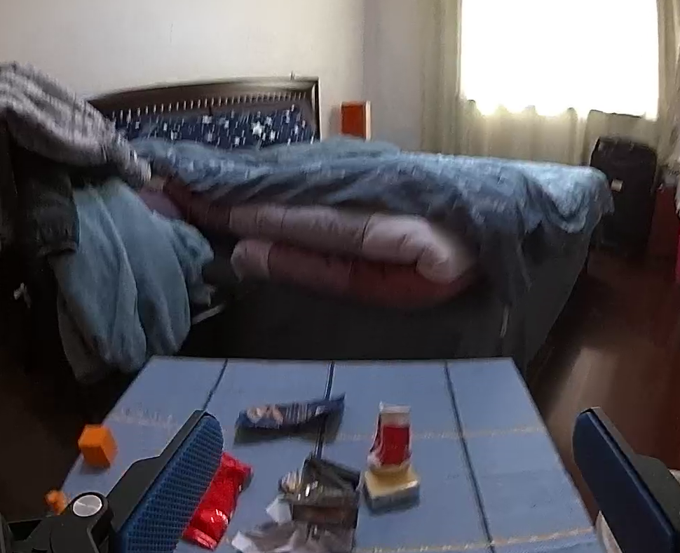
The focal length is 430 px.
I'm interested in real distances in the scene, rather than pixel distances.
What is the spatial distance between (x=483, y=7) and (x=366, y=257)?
295.2cm

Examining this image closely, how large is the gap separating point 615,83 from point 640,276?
4.542 feet

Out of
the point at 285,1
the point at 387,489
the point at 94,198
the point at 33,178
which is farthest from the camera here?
the point at 285,1

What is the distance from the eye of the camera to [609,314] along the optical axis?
5.550ft

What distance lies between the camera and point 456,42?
9.536 ft

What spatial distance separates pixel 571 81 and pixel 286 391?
9.793 ft

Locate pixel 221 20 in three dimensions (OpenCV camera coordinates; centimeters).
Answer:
(-80.0, -161.1, 230.6)

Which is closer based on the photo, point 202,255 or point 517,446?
point 517,446

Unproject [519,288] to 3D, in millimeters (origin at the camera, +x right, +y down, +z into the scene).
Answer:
(296, 19, 669)

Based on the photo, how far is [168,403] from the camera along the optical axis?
55.0 cm

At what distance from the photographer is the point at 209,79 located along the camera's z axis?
2.38 m

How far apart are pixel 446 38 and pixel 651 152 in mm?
1778

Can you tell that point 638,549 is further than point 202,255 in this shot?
No

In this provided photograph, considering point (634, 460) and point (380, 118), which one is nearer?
point (634, 460)

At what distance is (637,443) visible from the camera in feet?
3.19

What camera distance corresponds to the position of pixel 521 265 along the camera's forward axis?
25.97 inches

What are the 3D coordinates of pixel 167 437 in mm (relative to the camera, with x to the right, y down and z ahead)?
(-223, 198, 486)

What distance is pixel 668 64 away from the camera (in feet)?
6.51

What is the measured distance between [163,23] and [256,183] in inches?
73.34

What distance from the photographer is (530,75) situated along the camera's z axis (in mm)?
2662

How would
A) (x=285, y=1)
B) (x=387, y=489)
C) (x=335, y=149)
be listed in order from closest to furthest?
(x=387, y=489) → (x=335, y=149) → (x=285, y=1)

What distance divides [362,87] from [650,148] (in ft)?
7.80

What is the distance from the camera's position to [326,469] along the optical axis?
1.262 feet
